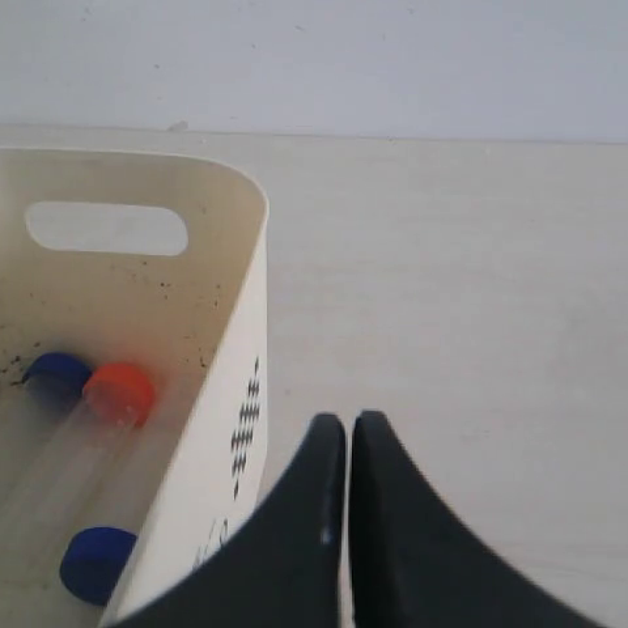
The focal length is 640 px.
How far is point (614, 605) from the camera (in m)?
0.277
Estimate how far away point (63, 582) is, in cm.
26.3
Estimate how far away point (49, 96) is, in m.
0.667
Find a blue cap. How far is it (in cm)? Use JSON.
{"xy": [98, 552], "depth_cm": 26.0}
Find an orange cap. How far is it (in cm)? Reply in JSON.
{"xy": [118, 391], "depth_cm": 33.6}
